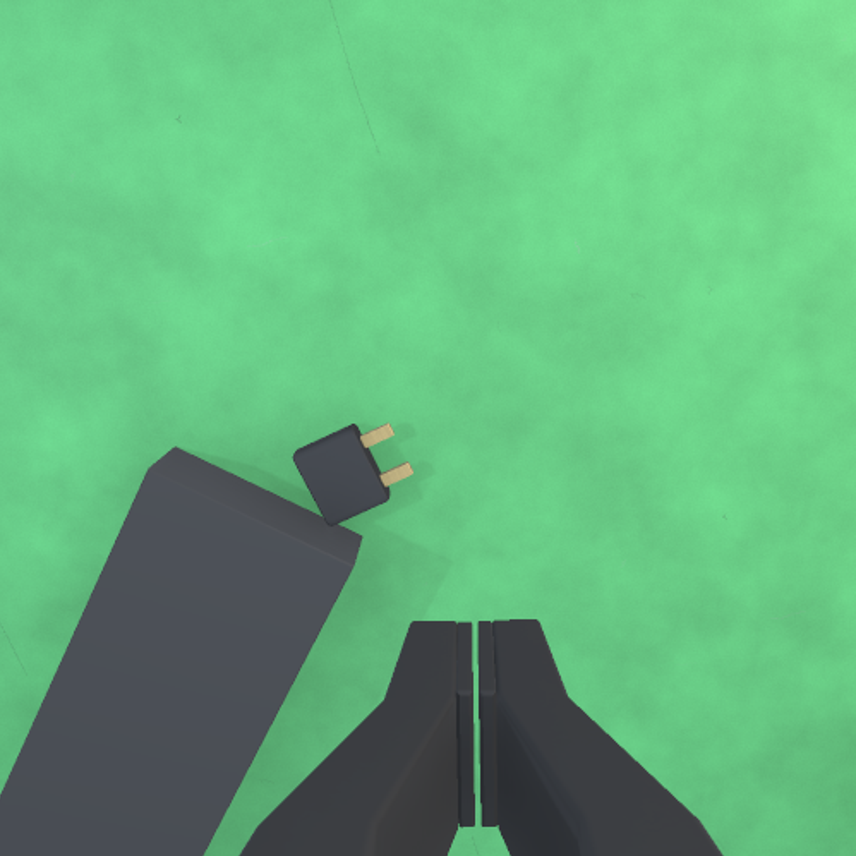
(1) To get the tool pointing straight at the box at (168,685), which way do I go and by how much (inches)? Digits only. Positive means right and down.
Solution: [-5.8, 5.4]
(2) Align with the charger at (347,472): left or right?
Solution: left
(3) Need depth of the box at (168,685) from the camera. [inches] Digits only.
Solution: 17.1
(4) Hey, is the hand aimed at point (585,467) to within about 1.1 in? (yes/no)
Solution: no
(5) In the gripper frame, how far must I translate up or down so I'm aligned with point (78,45) (inches)? Digits only. Positive means down.
Solution: -6.4
